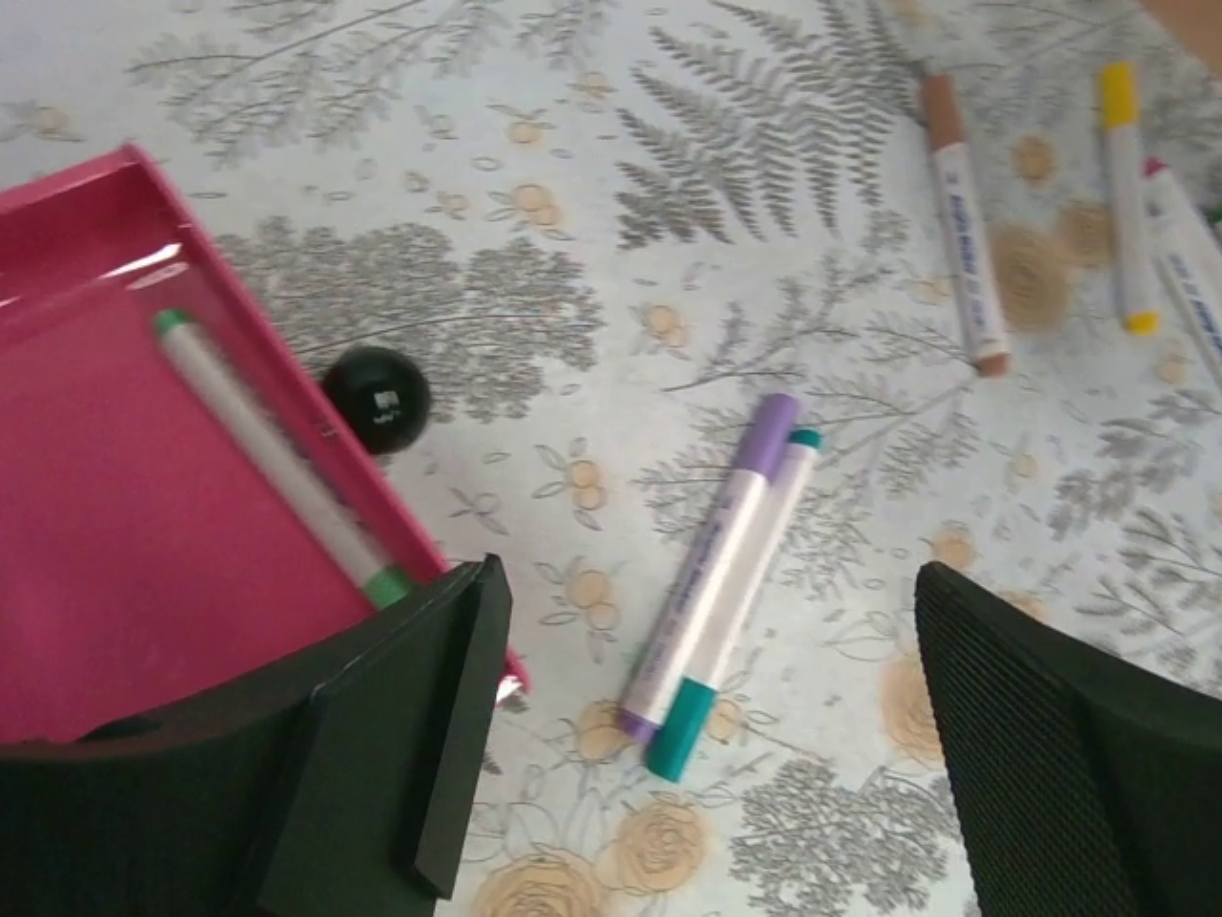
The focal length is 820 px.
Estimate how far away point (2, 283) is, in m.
0.213
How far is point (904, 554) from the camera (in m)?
0.296
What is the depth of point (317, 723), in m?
0.079
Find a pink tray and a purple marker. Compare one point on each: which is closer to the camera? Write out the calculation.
Pink tray: at (121, 574), depth ~ 21.6 cm
Purple marker: at (716, 549), depth ~ 26.5 cm
Comparison: 21.6 < 26.5
Answer: pink tray
